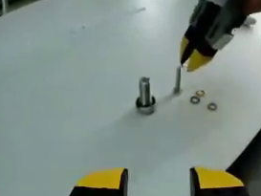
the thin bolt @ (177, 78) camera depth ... 38.0 cm
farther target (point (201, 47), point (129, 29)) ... point (129, 29)
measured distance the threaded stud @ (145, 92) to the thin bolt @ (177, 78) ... 7.8 cm
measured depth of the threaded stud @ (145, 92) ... 34.4 cm
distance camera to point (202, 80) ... 41.9 cm
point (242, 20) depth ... 23.7 cm
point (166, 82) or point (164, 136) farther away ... point (166, 82)
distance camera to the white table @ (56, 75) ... 47.4 cm
